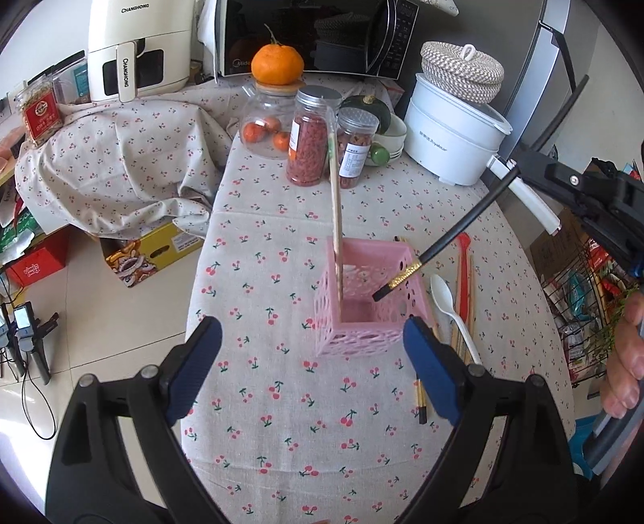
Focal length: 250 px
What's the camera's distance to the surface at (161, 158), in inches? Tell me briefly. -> The surface at (161, 158) lies at roughly 16.4 in from the camera.
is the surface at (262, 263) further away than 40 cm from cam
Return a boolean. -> false
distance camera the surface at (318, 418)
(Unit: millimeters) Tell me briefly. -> The depth of the surface at (318, 418) is 194 mm.
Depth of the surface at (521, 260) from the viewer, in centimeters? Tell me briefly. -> The surface at (521, 260) appears at a camera distance of 36.4 cm.
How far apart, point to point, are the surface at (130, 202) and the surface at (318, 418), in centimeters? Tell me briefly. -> From the surface at (130, 202) to the surface at (318, 418) it is 53.1 cm.
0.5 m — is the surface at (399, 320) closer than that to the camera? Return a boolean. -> true
